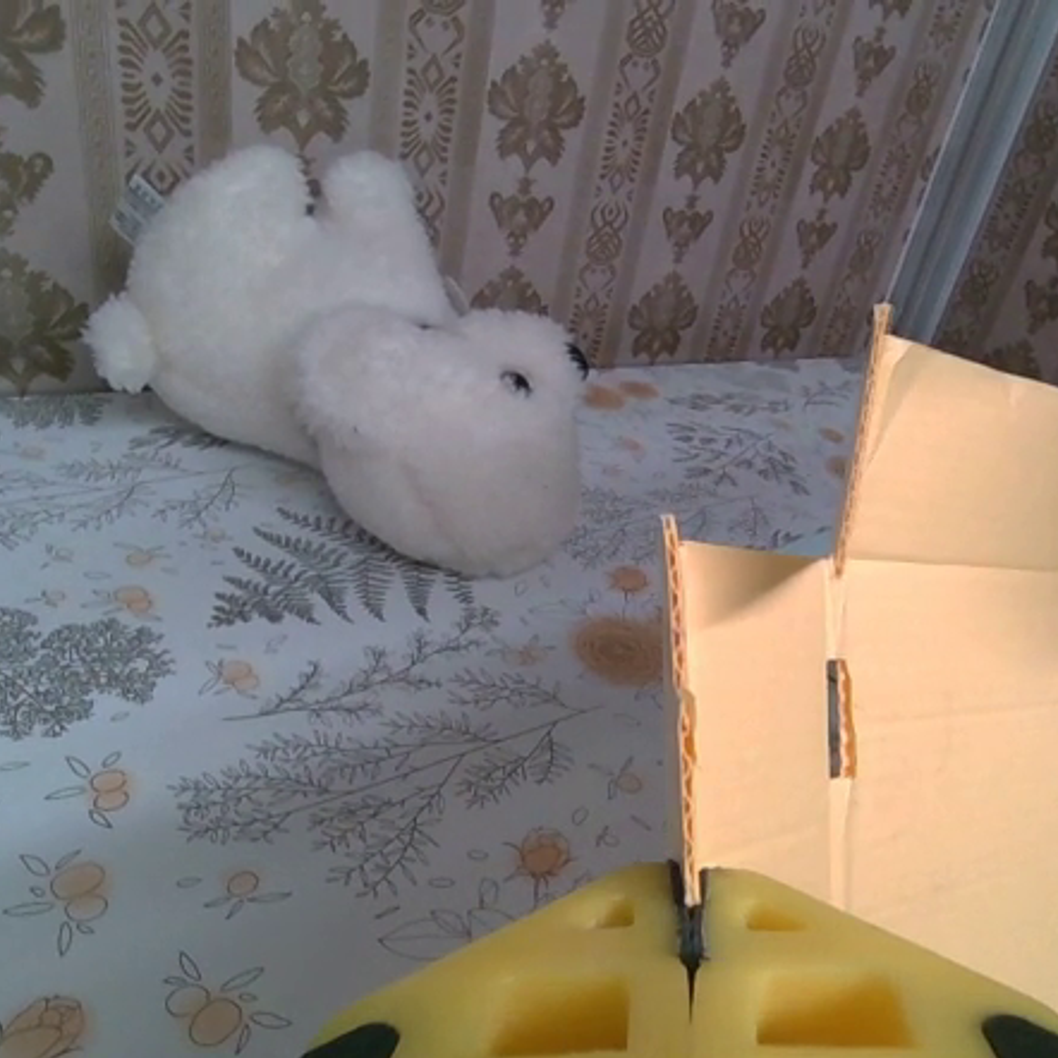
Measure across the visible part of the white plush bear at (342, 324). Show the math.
Actual size ≈ 21.2 cm
Edges: (157, 218), (578, 461)
Size in pixels = √((578 − 157)² + (461 − 218)²) = 486 px
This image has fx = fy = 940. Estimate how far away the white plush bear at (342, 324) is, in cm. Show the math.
Distance = focal length × actual size ÷ size in pixels = 940 × 21.2 ÷ 486 = 41.0 cm
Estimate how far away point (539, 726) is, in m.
0.36
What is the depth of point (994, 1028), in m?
0.06
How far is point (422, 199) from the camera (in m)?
0.56
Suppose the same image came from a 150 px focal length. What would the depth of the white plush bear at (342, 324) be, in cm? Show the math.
Distance = focal length × actual size ÷ size in pixels = 150 × 21.2 ÷ 486 = 6.5 cm
